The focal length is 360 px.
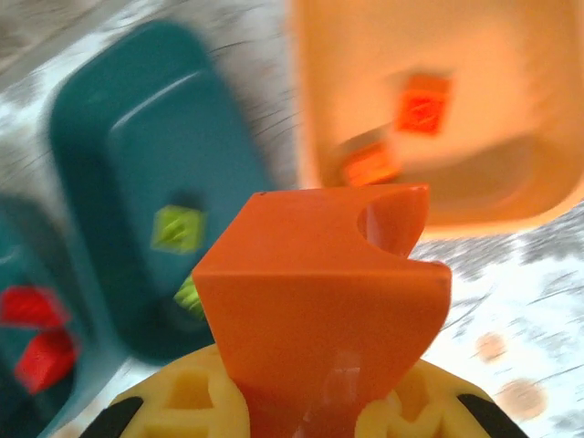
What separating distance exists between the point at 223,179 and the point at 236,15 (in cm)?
14.8

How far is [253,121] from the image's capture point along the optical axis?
1.010ft

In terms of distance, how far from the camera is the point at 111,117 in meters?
0.33

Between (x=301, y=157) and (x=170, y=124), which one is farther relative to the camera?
(x=170, y=124)

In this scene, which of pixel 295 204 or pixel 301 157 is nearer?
pixel 295 204

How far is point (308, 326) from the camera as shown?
0.06 metres

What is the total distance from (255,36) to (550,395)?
357 millimetres

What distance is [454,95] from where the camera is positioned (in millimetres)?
260

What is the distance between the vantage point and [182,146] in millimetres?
322

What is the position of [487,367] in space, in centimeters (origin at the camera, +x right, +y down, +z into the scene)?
(13.7, 10.5, 25.0)

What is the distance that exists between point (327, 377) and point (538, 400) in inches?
10.13

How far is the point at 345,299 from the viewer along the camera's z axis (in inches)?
2.27

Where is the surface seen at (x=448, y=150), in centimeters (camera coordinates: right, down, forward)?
(11.3, -5.0, 26.0)

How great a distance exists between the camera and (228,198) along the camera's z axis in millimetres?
307

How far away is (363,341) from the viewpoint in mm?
60

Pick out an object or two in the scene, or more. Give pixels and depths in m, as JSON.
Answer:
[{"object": "orange brick", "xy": [319, 301], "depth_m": 0.058}, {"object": "orange bin", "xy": [511, 91], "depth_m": 0.250}]

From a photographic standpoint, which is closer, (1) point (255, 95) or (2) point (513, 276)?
(2) point (513, 276)

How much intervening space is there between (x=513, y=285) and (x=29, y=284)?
44.7 cm
